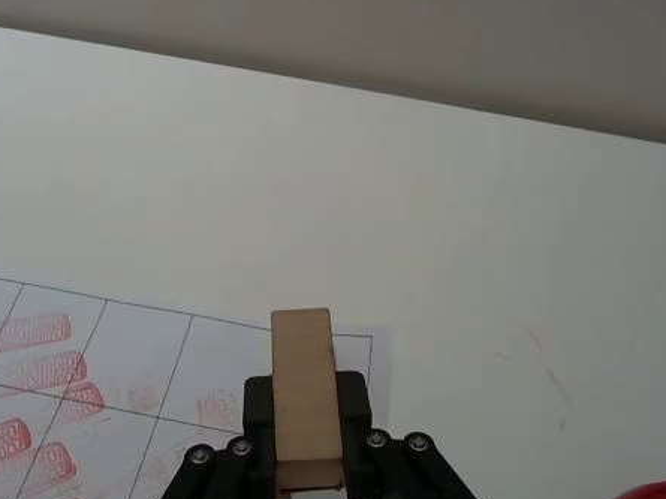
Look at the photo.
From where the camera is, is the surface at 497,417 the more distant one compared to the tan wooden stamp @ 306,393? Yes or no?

yes

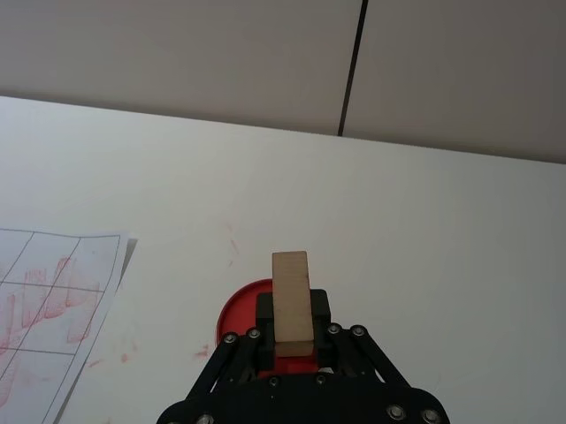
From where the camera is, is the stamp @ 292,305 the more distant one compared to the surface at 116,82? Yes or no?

no

